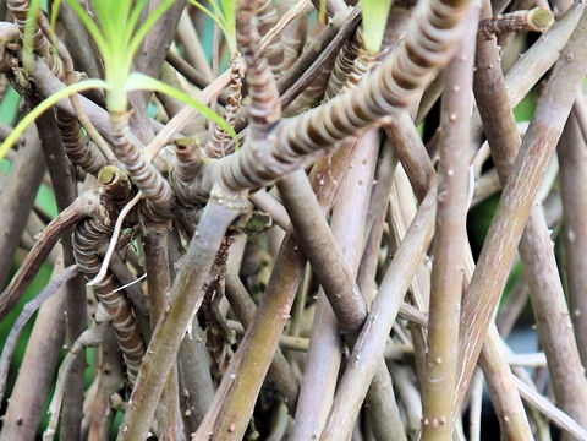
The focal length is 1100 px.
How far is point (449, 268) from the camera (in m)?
2.091
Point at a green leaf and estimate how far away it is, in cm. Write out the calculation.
Position in the image: (180, 96)
Endpoints: (131, 75), (237, 136)
Apparent size = sqrt((237 - 131)**2 + (136 - 75)**2) = 122 px
Real size ~ 18.0 cm
Depth = focal length * real size / apparent size = 1100 * 18.0 / 122 = 162.3 cm
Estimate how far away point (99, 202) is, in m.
2.064
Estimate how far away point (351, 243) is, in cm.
239.4
